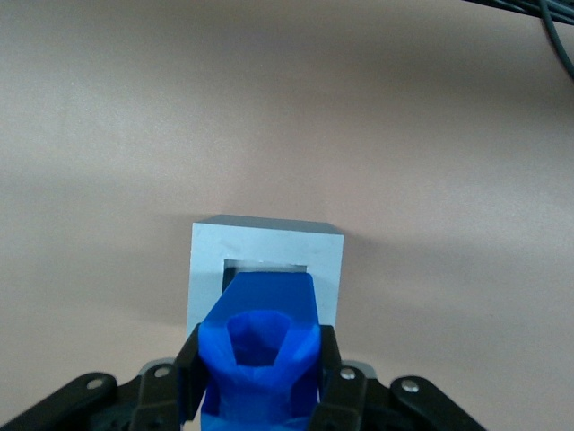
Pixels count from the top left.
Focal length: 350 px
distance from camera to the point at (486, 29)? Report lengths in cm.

28.6 centimetres.

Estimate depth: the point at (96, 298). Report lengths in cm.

28.1 centimetres.

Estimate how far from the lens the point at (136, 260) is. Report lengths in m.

0.281 metres.

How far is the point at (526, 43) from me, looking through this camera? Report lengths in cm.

28.8 centimetres.

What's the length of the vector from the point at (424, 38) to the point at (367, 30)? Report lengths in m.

0.048 metres.

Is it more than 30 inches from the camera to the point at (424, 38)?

No.

